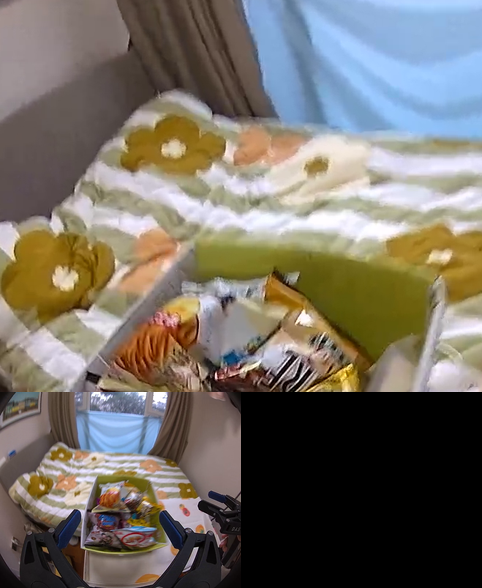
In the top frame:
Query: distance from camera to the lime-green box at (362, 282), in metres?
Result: 0.39 metres
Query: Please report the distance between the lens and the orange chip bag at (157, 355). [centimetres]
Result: 31 centimetres
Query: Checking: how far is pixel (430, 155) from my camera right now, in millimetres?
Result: 1124 millimetres
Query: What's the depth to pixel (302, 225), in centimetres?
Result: 104 centimetres
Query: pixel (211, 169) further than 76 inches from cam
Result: No
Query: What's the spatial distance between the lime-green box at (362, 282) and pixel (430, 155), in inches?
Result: 34 inches
